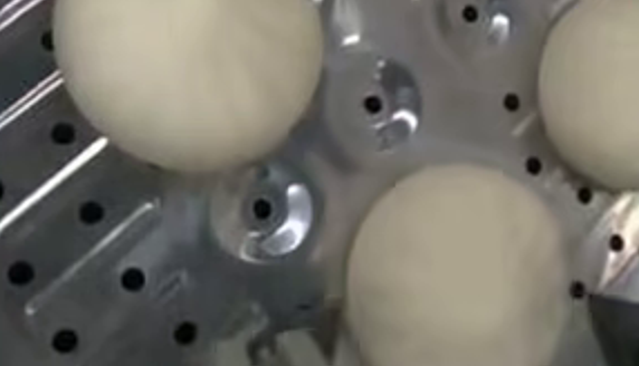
Query: So how far away from us is pixel <168, 18> in this picture? Reply in plain English.
Result: The camera is 19.3 centimeters from pixel <168, 18>.
Query: I need the actual distance from pixel <115, 335> to pixel <273, 284>, not the on-screen one. Reply in plain English.
Result: roughly 4.9 centimeters
Query: What distance separates pixel <173, 141> from pixel <233, 39>? Reply in plain English.
Result: Somewhere around 3.2 centimeters.
